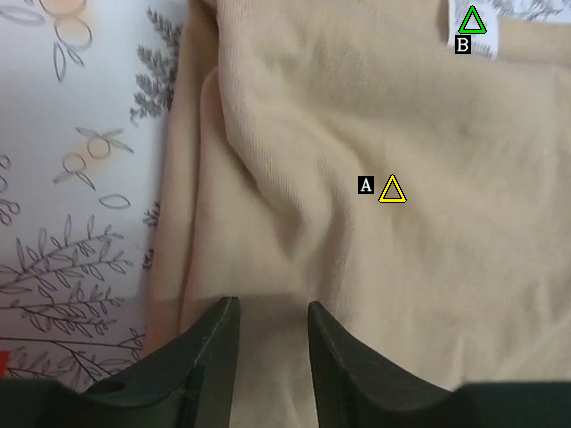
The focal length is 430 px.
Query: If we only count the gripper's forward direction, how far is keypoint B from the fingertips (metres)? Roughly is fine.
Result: 0.12
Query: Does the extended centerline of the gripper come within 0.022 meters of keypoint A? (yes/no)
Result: No.
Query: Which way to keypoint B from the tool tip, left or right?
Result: right
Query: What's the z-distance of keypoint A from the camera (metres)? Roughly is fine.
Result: 0.18
